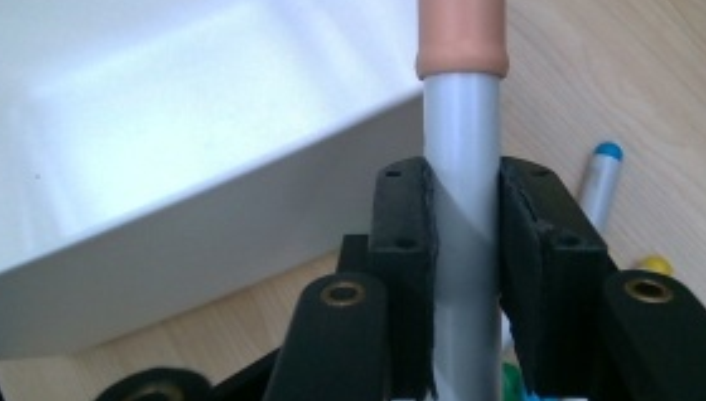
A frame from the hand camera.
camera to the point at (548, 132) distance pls 28.2 centimeters
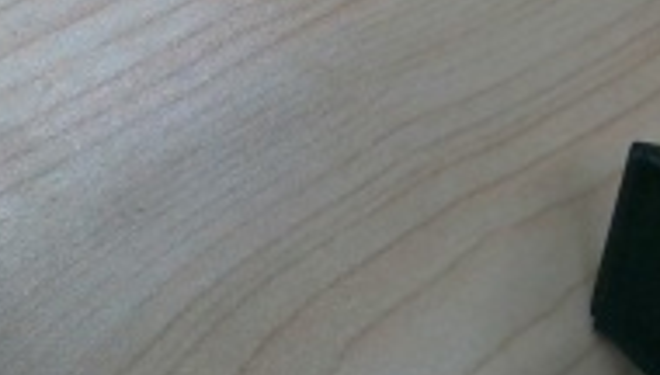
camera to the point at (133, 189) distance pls 10.1 centimeters
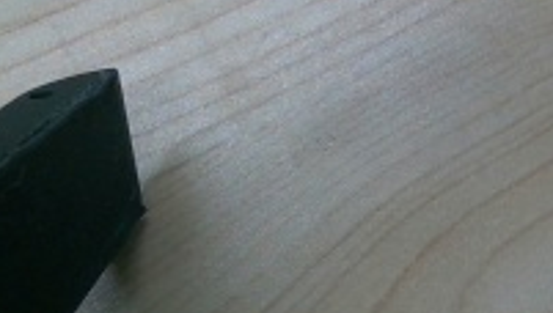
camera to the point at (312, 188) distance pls 10.0 centimeters
